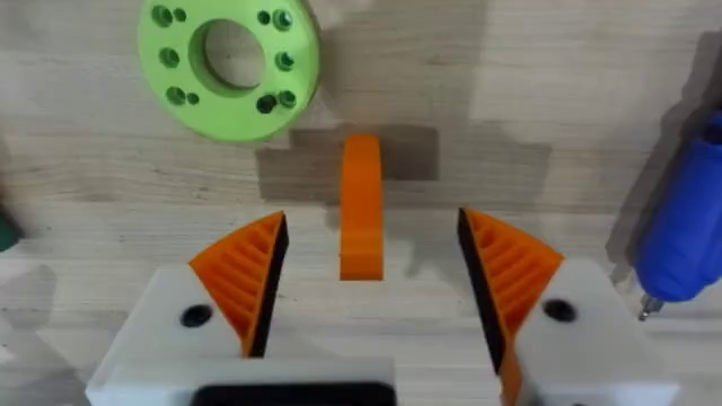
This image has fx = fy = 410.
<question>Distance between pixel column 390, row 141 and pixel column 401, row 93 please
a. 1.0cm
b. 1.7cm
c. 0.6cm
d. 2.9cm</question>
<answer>d.</answer>
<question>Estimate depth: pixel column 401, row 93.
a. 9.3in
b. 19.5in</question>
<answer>a.</answer>
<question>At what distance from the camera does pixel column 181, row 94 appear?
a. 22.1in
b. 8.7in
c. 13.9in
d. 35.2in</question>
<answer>b.</answer>
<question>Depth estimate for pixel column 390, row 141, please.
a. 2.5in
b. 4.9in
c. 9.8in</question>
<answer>c.</answer>
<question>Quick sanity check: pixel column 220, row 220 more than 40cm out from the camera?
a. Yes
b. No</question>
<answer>b.</answer>
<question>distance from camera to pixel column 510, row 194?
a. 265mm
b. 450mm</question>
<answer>a.</answer>
